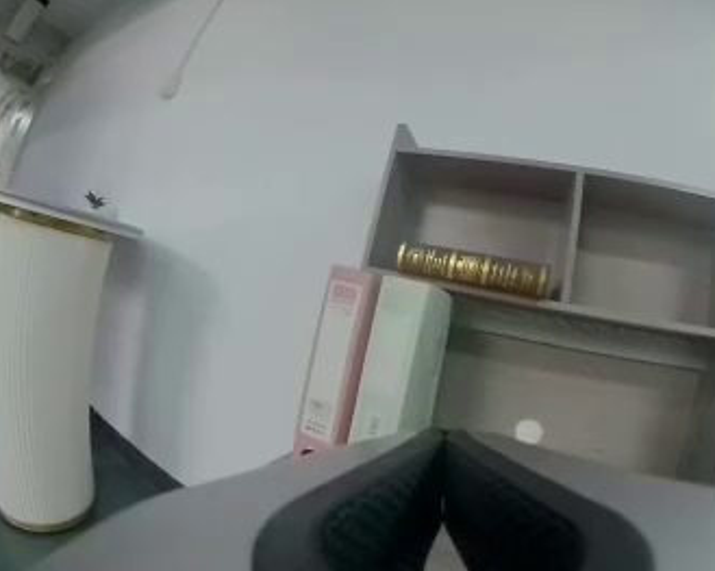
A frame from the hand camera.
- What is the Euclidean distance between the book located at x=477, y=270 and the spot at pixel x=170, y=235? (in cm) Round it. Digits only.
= 94
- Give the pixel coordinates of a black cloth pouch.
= Can't see any black cloth pouch.
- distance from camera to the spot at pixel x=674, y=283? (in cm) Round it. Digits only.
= 41
